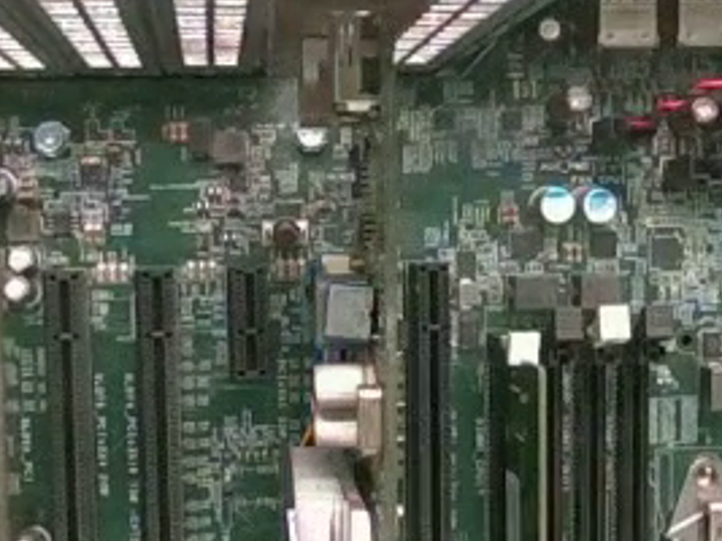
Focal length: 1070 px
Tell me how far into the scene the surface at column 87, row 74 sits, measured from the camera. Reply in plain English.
I'd estimate 23.4 centimeters.

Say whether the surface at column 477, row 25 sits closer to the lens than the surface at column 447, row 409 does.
Yes

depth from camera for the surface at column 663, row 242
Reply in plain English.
Depth: 25.5 centimeters.

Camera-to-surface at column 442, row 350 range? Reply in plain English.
It's about 24.6 centimeters away.

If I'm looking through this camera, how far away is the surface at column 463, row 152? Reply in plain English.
24.9 centimeters or so.

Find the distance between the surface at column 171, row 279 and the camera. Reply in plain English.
The depth is 23.3 centimeters.

